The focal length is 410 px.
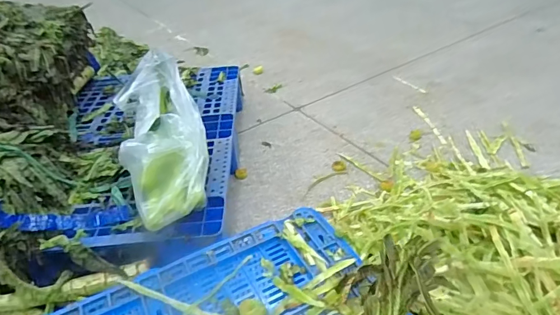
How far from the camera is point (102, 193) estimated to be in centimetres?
111.2

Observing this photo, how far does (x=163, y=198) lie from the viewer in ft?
3.143

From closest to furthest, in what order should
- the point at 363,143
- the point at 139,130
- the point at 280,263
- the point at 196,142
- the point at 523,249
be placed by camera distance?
the point at 280,263, the point at 523,249, the point at 196,142, the point at 139,130, the point at 363,143

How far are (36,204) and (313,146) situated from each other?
885mm

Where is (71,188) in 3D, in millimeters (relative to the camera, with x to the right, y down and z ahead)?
(-569, 83, 1114)

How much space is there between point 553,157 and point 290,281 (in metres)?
1.158

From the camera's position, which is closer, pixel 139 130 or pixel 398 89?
pixel 139 130

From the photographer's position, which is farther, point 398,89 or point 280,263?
point 398,89

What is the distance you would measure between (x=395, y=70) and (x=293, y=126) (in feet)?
2.347

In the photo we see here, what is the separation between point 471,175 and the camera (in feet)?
4.137

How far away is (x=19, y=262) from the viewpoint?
949mm

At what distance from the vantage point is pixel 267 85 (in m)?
1.964

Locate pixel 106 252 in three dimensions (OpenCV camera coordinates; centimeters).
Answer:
(-46.5, 25.5, 109.7)

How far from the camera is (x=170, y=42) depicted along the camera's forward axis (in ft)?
8.470

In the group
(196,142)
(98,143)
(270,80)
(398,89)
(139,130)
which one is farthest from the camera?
(270,80)

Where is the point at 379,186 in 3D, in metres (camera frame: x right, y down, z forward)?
(0.311, 0.090, 1.271)

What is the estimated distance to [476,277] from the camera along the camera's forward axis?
0.697m

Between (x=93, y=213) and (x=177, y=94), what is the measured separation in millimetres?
390

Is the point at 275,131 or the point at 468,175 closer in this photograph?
the point at 468,175

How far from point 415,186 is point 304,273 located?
2.533 ft

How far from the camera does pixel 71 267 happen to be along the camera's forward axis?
95.3 cm

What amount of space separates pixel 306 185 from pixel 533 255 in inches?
27.76

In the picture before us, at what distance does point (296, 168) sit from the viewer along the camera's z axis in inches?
54.57
